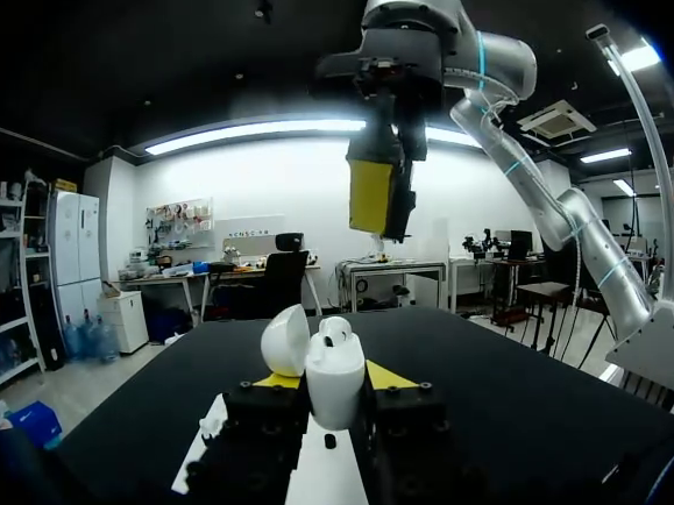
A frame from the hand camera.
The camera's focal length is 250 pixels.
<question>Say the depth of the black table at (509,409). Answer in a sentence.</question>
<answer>The black table at (509,409) sits about 0.19 meters away.</answer>
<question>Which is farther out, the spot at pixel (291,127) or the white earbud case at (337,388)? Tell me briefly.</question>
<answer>The spot at pixel (291,127), I'd say.</answer>
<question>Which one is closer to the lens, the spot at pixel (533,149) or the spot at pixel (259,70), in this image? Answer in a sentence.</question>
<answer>That would be the spot at pixel (259,70).</answer>
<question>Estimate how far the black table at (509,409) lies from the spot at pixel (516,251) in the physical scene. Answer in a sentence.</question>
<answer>The distance is about 2.66 meters.</answer>
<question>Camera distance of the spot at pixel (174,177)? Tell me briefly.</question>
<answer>About 2.90 meters.</answer>
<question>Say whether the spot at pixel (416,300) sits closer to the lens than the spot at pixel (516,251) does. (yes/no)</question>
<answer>No</answer>
